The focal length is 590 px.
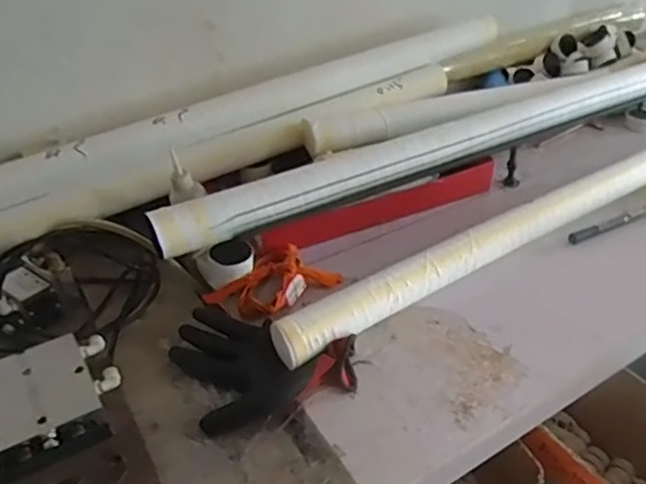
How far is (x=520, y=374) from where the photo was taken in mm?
602

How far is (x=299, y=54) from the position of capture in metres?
1.009

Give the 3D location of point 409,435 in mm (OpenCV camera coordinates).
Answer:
(83, 183, 547)

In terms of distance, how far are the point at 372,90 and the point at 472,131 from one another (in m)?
0.200

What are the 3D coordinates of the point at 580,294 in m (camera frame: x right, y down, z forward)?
(0.342, 0.069, 0.754)

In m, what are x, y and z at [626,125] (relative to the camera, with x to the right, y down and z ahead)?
(0.558, -0.215, 1.055)

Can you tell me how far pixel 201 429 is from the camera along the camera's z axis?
0.589 meters

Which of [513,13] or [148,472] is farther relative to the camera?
[513,13]

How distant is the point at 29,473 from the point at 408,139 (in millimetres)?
538

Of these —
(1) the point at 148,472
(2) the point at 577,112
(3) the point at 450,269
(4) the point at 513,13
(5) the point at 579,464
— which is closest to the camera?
(1) the point at 148,472

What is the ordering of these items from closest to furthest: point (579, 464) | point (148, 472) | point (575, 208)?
point (148, 472), point (575, 208), point (579, 464)

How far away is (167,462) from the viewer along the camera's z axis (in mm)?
569

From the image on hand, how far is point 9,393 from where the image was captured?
57.7cm

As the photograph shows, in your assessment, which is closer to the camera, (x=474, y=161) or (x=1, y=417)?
(x=1, y=417)

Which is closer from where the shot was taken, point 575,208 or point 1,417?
point 1,417

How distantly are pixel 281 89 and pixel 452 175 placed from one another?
28.2 cm

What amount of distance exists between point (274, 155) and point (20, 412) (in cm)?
46.9

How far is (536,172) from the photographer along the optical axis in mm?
931

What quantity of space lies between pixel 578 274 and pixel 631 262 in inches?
2.78

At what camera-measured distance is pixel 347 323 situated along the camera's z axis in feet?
2.022

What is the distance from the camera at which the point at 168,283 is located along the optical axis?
2.367 feet

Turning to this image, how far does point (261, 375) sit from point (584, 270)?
45.0 cm

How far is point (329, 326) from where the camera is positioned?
1.991 ft
